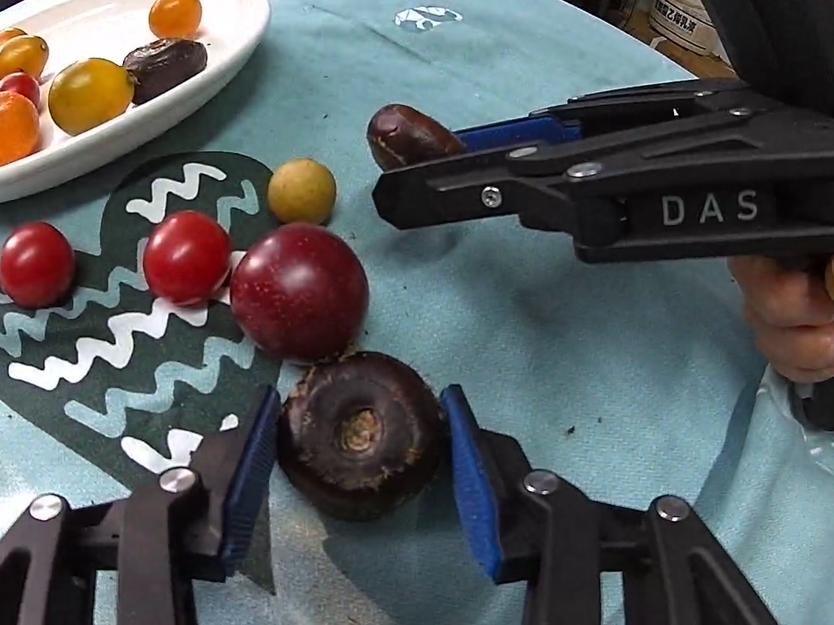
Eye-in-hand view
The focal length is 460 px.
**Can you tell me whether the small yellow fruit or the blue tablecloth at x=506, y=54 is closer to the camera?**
the small yellow fruit

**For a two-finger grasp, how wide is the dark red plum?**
~38 millimetres

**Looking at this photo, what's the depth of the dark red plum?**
~116 millimetres

